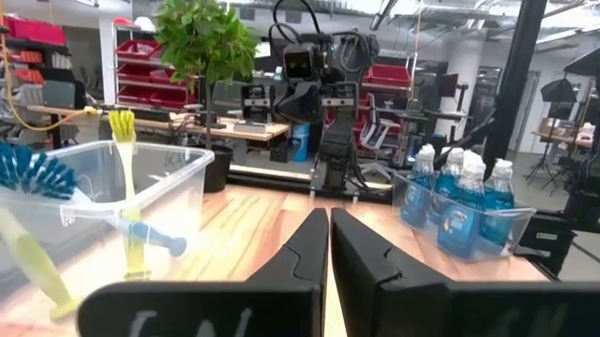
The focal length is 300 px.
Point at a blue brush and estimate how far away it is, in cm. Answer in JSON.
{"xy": [38, 176], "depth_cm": 24.5}
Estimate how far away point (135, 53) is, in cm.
480.3
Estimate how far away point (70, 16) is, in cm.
450.1
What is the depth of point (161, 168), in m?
0.48
